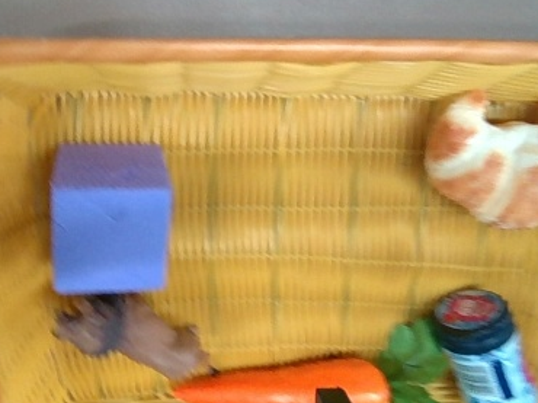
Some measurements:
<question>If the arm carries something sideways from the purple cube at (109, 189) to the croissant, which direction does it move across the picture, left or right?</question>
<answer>right</answer>
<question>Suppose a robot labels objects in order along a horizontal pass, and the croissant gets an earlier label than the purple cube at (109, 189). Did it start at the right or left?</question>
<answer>right</answer>
